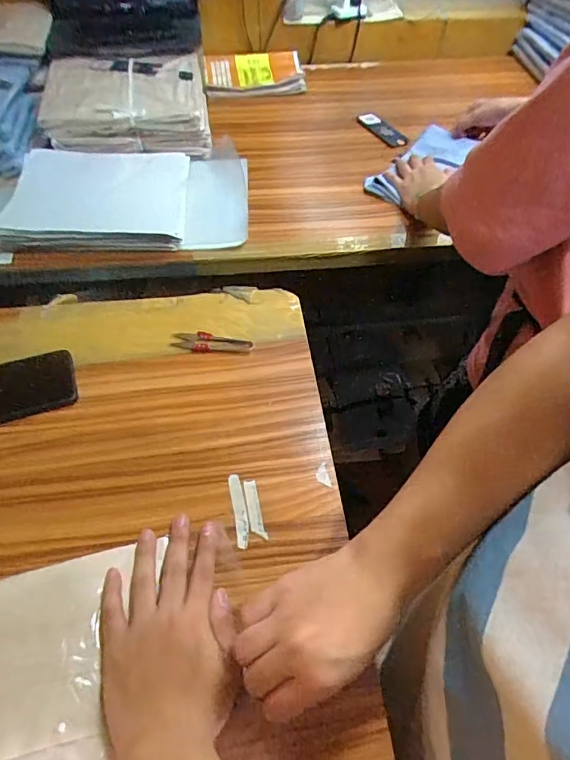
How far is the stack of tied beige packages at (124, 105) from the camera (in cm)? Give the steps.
Endpoints: (39, 108), (208, 108)
Actual size ≈ 28.1 cm
Size in pixels = 208 - 39 = 169 px
Focal length ≈ 490 px
Distance = focal length · actual size / size in pixels = 490 · 28.1 / 169 = 81.5 cm
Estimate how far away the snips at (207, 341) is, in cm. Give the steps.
Endpoints: (171, 342), (253, 343)
Actual size ≈ 10.2 cm
Size in pixels = √((253 - 171)² + (343 - 342)²) = 82 px
Distance = focal length · actual size / size in pixels = 490 · 10.2 / 82 = 61.0 cm
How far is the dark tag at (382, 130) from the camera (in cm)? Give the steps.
Endpoints: (360, 114), (403, 146)
Actual size ≈ 10.0 cm
Size in pixels = √((403 - 360)² + (146 - 114)²) = 54 px
Distance = focal length · actual size / size in pixels = 490 · 10.0 / 54 = 90.7 cm
